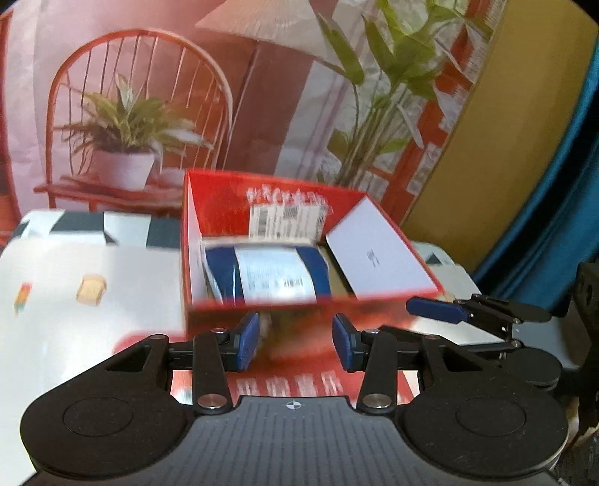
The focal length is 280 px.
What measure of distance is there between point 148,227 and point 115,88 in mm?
271

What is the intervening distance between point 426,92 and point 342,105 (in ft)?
0.650

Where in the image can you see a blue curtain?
[554, 186]

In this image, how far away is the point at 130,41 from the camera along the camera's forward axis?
305 mm

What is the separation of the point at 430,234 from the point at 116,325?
73.6 centimetres

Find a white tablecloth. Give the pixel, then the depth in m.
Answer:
(94, 299), 0.277 m

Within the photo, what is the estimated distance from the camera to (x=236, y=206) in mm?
389

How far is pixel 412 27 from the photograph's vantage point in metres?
0.374

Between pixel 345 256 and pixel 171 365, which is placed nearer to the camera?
pixel 171 365

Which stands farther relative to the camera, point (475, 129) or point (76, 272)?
point (475, 129)

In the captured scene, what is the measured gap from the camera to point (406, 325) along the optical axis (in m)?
0.327

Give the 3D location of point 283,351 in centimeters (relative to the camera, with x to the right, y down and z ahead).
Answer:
(-1.2, 10.3, 27.6)

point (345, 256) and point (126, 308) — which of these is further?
point (345, 256)

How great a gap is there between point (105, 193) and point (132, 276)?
0.294 m

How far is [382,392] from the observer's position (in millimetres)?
62

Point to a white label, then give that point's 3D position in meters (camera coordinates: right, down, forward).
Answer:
(268, 275), at (-0.032, 0.028, 0.333)

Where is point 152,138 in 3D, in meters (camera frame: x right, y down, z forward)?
(-0.268, -0.215, 0.444)

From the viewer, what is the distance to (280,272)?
1.114 feet

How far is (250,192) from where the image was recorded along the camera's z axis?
1.252 feet

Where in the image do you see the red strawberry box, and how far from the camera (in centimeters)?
(285,194), 40.1 centimeters

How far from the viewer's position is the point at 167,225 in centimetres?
43.0
